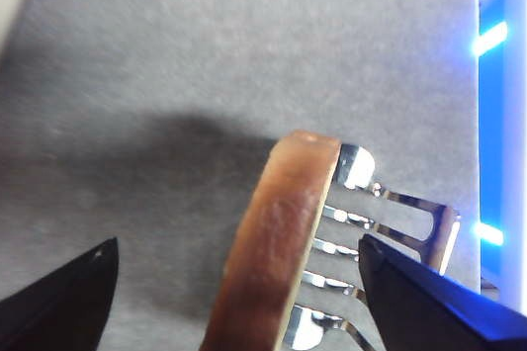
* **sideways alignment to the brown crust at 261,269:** Right by 6 mm.
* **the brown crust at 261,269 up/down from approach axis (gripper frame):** Down by 9 mm.
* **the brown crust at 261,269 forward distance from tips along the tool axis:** 12 mm.
